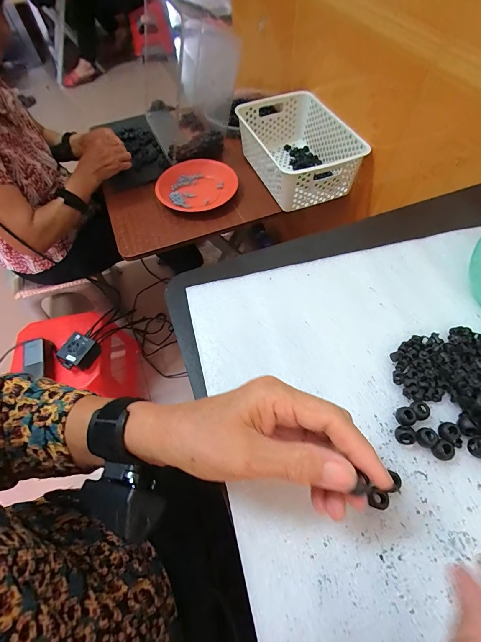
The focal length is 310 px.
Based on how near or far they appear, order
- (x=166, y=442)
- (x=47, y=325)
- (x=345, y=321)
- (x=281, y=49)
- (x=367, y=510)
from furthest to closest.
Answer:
(x=281, y=49)
(x=47, y=325)
(x=345, y=321)
(x=367, y=510)
(x=166, y=442)

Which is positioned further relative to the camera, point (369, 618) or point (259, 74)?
point (259, 74)

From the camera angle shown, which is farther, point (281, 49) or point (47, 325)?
point (281, 49)

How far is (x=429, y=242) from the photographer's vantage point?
37.9 cm

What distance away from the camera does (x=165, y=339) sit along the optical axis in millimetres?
1192

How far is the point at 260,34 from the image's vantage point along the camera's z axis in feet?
3.222

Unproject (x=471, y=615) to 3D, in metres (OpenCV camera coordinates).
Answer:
(0.106, 0.135, 0.144)

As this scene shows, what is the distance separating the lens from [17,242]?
0.702 m

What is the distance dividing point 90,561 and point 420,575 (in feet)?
0.946

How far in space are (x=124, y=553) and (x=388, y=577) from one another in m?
0.257

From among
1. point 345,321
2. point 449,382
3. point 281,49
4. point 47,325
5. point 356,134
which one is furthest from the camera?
point 281,49

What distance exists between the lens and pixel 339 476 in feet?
0.580

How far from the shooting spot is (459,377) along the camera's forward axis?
0.273 metres

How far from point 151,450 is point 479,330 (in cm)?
31.8

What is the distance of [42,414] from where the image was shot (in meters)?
0.268

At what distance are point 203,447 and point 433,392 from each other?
210 mm

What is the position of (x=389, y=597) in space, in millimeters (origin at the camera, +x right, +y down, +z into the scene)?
(100, 185, 210)

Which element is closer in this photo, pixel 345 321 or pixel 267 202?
pixel 345 321

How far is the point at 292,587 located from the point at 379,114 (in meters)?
0.791

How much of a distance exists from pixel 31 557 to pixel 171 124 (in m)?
1.122

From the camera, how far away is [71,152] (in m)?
0.915

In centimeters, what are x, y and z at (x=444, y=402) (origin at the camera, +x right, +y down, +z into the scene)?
(17.9, 7.2, 27.5)

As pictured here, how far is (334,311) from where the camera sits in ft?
1.092
